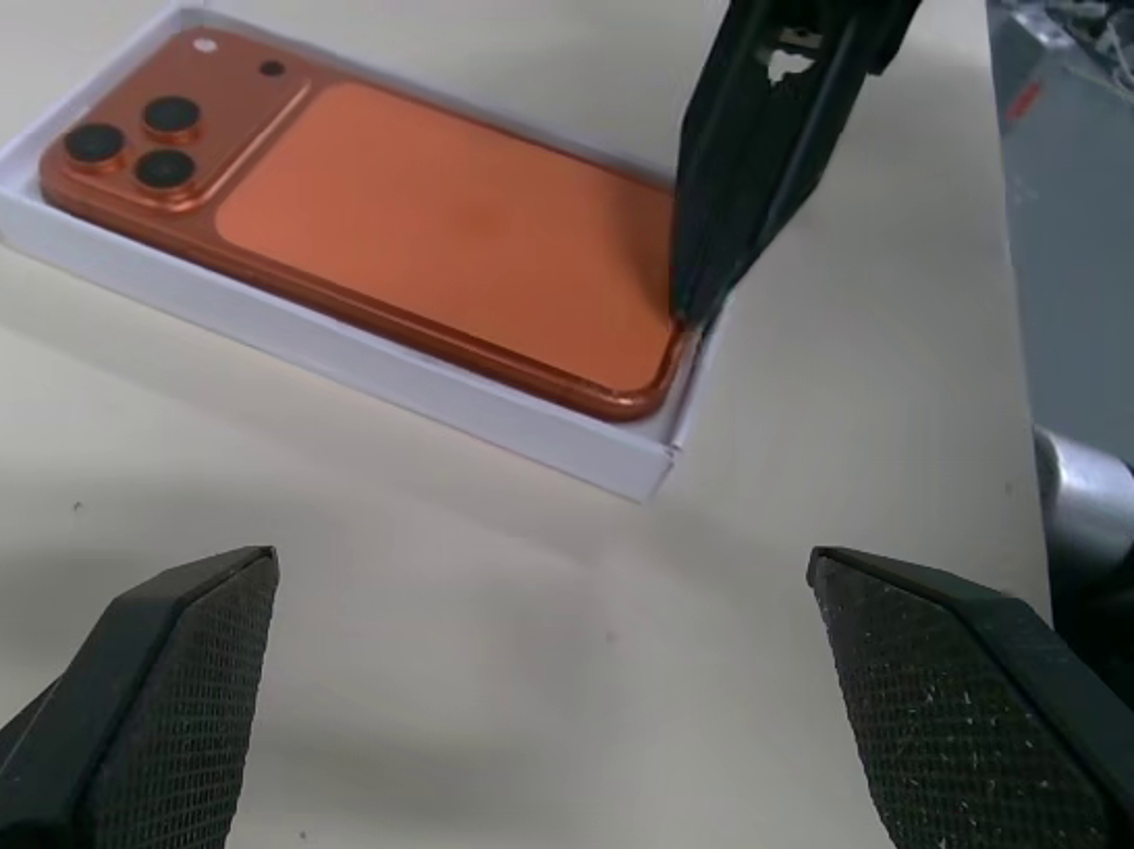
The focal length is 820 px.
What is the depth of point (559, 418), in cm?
17.5
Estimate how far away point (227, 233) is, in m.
0.188
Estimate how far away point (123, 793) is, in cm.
6.1
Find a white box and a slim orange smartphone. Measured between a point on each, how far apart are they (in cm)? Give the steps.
White box: at (628, 457), depth ≈ 17.6 cm
Slim orange smartphone: at (503, 254), depth ≈ 19.3 cm
Difference in the image plane ≈ 5.5 cm
Depth difference = 19.3 - 17.6 = 1.7 cm
Distance = √(difference in the image plane² + depth difference²) = √(5.5² + 1.7²) = 5.8 cm
